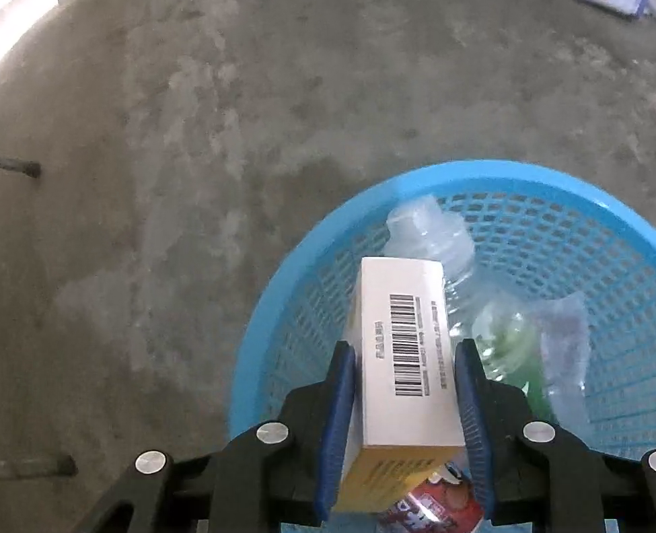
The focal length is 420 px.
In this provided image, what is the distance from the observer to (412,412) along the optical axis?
0.332 feet

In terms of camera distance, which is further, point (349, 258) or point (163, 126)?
point (163, 126)

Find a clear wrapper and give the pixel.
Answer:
(564,350)

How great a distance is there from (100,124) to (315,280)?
47.3 cm

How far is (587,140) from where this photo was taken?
0.463 m

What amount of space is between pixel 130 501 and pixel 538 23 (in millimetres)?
817

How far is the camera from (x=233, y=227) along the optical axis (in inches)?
16.08

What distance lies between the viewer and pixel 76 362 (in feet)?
1.148

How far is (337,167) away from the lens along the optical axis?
0.437m

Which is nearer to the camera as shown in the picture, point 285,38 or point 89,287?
point 89,287

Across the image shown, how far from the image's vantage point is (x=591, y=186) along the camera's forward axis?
18.4 cm

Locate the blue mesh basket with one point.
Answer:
[534, 169]

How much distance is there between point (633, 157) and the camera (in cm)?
45.4

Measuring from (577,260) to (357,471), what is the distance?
180 mm

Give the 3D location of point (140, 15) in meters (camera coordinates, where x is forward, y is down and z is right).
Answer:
(0.584, -0.427, -0.356)

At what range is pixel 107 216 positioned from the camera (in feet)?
1.363

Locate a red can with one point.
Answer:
(433,511)

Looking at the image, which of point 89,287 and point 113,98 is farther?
point 113,98

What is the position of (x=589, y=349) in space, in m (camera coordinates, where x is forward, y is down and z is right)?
(0.223, 0.055, 0.164)

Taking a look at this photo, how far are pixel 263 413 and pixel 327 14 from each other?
0.609 metres
